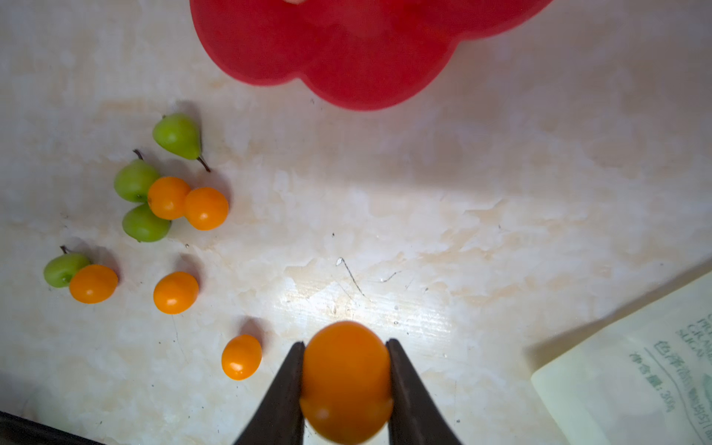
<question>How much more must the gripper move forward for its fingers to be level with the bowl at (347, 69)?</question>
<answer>0.113 metres</answer>
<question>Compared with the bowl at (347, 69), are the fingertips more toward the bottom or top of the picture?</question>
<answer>bottom</answer>
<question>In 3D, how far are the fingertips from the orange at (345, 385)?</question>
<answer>0.019 metres</answer>
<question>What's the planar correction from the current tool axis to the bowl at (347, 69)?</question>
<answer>0.002 metres right, then 0.091 metres up</answer>
